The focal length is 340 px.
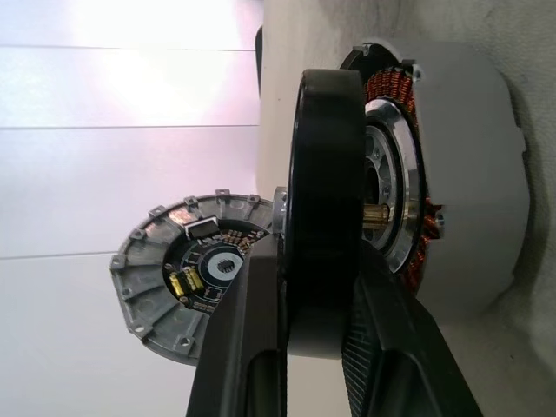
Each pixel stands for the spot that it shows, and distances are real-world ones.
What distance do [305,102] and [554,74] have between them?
0.06 metres

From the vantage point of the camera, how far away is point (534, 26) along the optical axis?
80mm

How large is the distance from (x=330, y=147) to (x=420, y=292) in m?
0.04

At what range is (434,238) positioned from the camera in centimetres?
7.8

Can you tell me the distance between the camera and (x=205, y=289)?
0.420ft

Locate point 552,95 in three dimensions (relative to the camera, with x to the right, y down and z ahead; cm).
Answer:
(6.3, -2.6, 7.7)

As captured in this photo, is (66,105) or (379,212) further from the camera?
(66,105)

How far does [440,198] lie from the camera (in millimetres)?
76

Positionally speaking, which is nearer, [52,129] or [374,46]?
[374,46]

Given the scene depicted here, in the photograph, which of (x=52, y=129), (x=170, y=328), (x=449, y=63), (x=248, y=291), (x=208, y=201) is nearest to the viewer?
(x=248, y=291)

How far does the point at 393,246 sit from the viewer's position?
9.1cm

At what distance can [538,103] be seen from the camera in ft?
0.26

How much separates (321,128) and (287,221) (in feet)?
0.07

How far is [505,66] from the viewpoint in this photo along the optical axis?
8.9 cm

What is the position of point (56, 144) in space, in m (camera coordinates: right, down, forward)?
(-0.500, -0.151, 0.768)

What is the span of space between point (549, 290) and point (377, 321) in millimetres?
47

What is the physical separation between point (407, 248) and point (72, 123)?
2.965ft

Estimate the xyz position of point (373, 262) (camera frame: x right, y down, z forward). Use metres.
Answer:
(0.022, 0.012, 0.080)

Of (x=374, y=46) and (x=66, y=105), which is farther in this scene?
(x=66, y=105)

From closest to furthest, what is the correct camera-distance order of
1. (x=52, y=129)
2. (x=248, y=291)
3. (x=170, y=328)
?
(x=248, y=291) < (x=170, y=328) < (x=52, y=129)

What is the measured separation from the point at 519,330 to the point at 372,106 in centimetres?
7.4

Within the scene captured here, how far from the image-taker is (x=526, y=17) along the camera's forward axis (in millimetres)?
83

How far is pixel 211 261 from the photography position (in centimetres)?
13.7
